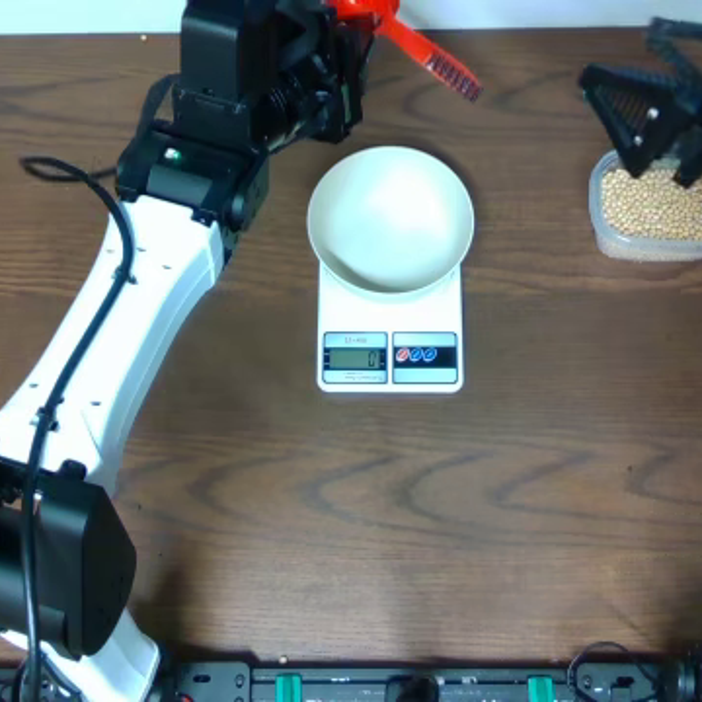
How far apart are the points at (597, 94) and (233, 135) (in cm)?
24.7
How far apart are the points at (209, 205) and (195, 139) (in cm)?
7.6
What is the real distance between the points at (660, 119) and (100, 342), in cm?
37.6
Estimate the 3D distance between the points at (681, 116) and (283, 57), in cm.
26.7
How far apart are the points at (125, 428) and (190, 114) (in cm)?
20.6
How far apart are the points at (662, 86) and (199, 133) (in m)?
0.294
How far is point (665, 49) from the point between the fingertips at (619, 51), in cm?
5.1
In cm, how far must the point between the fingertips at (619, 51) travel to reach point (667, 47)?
5.2
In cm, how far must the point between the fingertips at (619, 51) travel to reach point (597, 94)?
5.7
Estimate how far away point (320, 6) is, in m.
0.621
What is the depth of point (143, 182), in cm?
53.1
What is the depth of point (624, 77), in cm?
57.9
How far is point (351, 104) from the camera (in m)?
0.671
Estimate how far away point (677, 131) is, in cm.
55.8
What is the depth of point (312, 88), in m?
0.631
